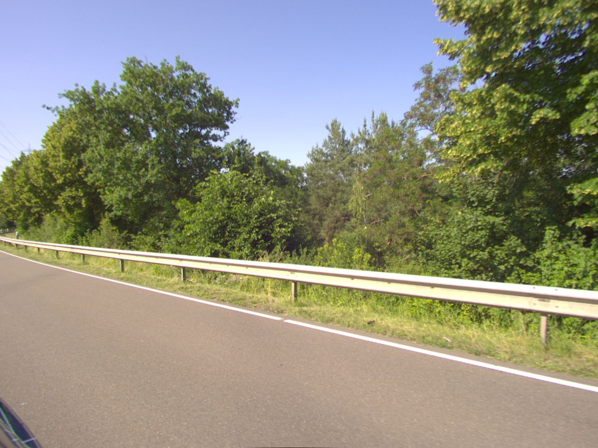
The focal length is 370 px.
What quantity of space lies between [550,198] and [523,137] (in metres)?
2.91

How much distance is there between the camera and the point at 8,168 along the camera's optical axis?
37.1m

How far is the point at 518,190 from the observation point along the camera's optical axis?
25.1ft

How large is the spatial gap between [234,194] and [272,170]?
4.96 m

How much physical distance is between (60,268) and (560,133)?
1641 cm

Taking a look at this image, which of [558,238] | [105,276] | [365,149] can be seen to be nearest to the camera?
[558,238]

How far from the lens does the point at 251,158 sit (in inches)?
741

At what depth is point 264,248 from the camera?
42.6 ft

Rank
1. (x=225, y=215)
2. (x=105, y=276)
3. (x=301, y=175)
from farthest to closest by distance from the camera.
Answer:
(x=301, y=175), (x=225, y=215), (x=105, y=276)

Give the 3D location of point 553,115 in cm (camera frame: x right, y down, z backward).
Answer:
(398, -165, -588)

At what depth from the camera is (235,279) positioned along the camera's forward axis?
1258cm

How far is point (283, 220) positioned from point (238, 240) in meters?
1.76

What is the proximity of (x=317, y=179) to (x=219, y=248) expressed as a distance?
19168 mm

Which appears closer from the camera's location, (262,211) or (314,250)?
(314,250)

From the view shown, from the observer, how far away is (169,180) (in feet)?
55.5

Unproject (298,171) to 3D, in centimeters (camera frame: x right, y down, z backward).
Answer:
(-4, -451, -3327)

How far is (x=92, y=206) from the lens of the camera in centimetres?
2447

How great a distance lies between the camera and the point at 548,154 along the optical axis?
27.0ft

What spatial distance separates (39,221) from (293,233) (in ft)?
119

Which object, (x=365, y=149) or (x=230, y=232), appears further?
(x=365, y=149)

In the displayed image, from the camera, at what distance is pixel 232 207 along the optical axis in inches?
530

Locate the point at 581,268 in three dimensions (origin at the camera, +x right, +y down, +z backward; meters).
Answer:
(4.90, 0.75, -6.54)

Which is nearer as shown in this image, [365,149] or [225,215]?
[225,215]
